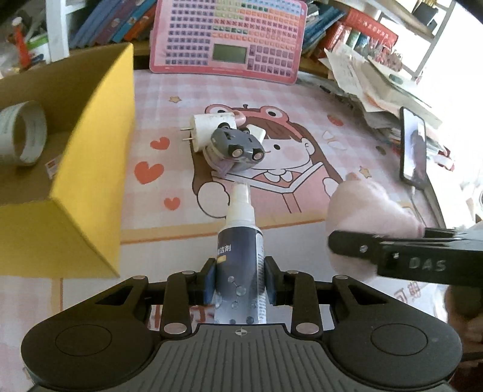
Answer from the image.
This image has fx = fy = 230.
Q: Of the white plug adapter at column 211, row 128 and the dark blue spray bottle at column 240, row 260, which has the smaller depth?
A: The dark blue spray bottle
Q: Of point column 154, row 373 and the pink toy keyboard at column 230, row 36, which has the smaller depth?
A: Point column 154, row 373
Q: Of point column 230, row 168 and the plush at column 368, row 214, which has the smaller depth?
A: The plush at column 368, row 214
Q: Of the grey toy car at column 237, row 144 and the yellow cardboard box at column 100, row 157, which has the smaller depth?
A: The yellow cardboard box
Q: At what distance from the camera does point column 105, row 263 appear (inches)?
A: 5.4 in
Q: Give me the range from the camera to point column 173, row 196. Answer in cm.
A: 22.3 cm
